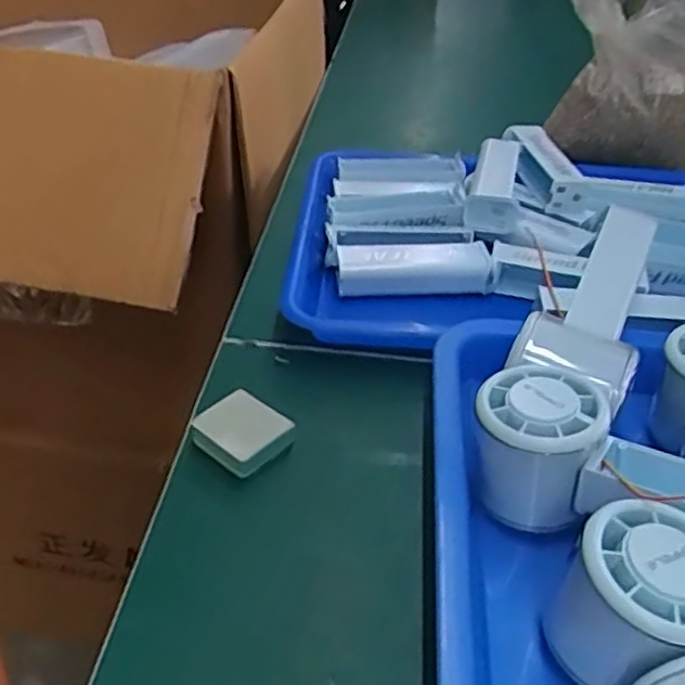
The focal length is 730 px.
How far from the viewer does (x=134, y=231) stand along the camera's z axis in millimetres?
512

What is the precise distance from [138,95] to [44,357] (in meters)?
0.286

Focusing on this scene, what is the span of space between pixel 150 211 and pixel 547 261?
279mm

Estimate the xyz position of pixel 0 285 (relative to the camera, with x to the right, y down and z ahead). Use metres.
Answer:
(-0.246, -0.041, 0.521)

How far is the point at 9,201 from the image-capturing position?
0.533 meters

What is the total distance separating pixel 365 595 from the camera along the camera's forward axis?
318 millimetres

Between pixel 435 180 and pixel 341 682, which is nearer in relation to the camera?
pixel 341 682

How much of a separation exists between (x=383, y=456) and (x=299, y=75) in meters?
0.518

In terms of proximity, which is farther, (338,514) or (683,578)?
(338,514)

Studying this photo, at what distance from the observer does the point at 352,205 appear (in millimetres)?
537

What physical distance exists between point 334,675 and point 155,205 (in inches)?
13.71

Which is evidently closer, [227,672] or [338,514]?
[227,672]

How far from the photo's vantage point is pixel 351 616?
0.311m

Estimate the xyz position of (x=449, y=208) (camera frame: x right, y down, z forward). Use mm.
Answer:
(78, -98, 531)

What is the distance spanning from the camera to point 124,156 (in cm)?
53.2

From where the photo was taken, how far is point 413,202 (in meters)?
0.541

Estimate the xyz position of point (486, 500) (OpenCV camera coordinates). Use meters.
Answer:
(0.068, 0.074, 0.341)

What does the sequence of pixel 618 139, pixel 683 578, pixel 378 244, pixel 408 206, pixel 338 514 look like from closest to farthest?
pixel 683 578
pixel 338 514
pixel 378 244
pixel 408 206
pixel 618 139

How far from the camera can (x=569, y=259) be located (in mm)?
488

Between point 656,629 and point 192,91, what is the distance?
0.449 meters

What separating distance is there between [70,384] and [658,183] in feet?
1.851

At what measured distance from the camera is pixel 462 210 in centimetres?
52.2

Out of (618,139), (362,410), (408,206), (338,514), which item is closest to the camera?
(338,514)
